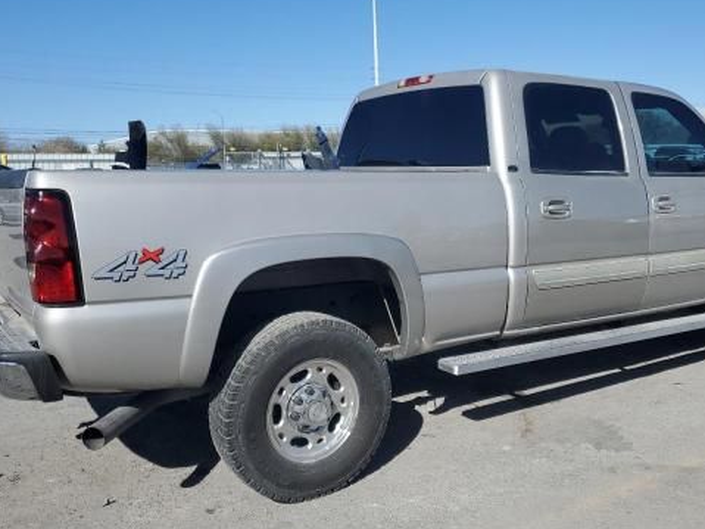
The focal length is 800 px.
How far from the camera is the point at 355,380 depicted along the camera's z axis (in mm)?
3838

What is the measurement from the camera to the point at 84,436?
11.2ft

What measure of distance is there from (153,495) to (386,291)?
1.50 m

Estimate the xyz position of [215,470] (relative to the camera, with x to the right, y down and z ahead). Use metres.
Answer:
(-0.70, 1.06, 4.14)

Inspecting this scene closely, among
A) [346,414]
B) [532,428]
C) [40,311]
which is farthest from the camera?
[532,428]

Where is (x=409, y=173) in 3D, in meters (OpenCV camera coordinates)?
(0.30, -0.47, 4.10)

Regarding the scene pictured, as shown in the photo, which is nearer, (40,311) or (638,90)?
(40,311)

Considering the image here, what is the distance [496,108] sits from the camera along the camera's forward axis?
444cm

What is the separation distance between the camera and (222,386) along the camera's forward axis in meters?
3.61

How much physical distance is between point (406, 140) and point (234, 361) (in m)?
2.11

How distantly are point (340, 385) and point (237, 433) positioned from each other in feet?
1.91

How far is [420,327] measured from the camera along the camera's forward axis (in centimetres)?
404

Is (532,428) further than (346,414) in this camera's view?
Yes

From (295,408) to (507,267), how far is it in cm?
139

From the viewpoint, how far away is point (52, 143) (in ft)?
139

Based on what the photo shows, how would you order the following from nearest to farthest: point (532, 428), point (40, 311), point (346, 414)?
point (40, 311) → point (346, 414) → point (532, 428)

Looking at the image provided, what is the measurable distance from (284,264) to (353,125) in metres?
2.26

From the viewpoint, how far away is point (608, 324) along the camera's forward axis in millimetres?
5284

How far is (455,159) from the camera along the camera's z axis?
15.2 feet

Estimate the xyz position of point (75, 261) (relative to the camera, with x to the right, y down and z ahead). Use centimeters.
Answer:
(-109, -1, 320)

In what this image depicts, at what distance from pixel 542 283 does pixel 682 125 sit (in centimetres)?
193

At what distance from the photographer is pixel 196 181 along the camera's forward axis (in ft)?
11.1
